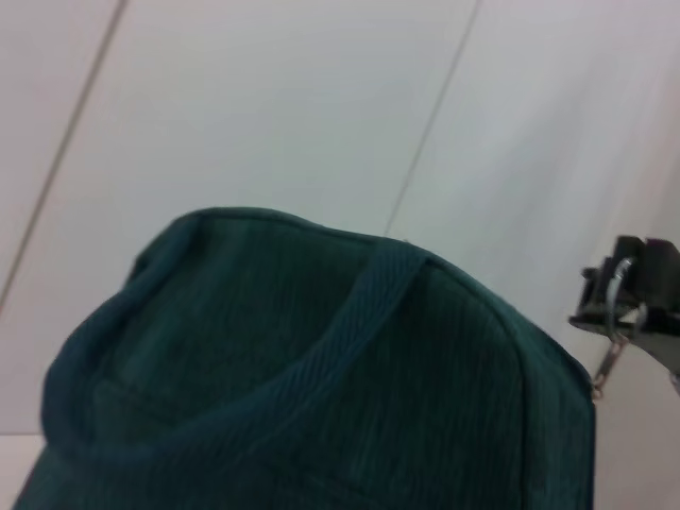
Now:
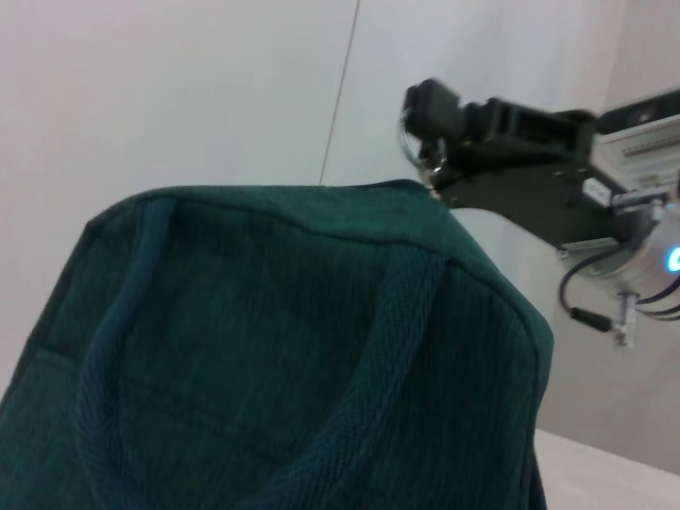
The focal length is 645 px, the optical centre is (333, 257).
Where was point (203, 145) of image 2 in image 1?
[283, 187]
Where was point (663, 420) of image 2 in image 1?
out of view
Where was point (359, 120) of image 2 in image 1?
[430, 180]
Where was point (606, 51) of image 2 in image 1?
[673, 141]
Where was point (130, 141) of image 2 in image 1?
[218, 176]
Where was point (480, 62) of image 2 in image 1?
[553, 137]
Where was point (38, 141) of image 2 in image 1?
[137, 166]
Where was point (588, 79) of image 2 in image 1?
[652, 166]
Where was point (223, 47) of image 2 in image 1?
[318, 97]
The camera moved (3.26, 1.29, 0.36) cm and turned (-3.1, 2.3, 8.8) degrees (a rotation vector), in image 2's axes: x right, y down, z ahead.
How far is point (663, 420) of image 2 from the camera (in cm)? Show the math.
In image 1: out of view, so can't triangulate
Depth by eye ≈ 131.3 cm
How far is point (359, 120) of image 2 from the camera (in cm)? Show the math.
In image 1: (430, 180)
Lens distortion: small
Without the rotation = (430, 180) rotated by (3.1, -2.3, -8.8) degrees = (389, 133)
Parallax in x = 389 - 359 = 30 px
Pixels from centre = 389 - 333 = 56 px
Depth = (focal length * move right - pixels from centre * move ahead) / parallax = (645 * 3.26 - 56 * 0.36) / 30 = (2102.7 - 20.16) / 30 = 2082.54 / 30 = 69.4 cm
